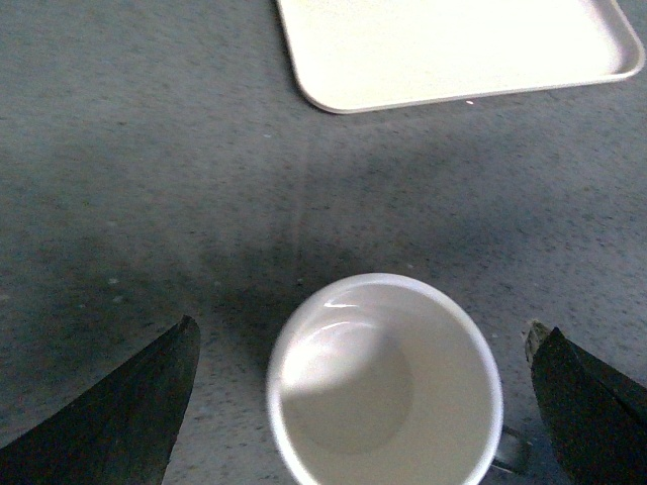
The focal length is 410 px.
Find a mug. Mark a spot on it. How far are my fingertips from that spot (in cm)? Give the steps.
Where the fingertips would meet: at (358, 333), depth ≈ 10.2 cm
Mug: at (385, 396), depth ≈ 22.5 cm
Ahead = object depth - fingertip depth = 22.5 - 10.2 = 12.3 cm
Right of the fingertips ≈ 2.6 cm
Down from the fingertips ≈ 6.1 cm
Total distance = sqrt(ahead^2 + right^2 + down^2) = sqrt(12.3^2 + 2.6^2 + 6.1^2) = 14.0 cm
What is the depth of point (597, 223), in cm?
29.1
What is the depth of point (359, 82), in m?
0.313
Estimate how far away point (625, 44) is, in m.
0.357
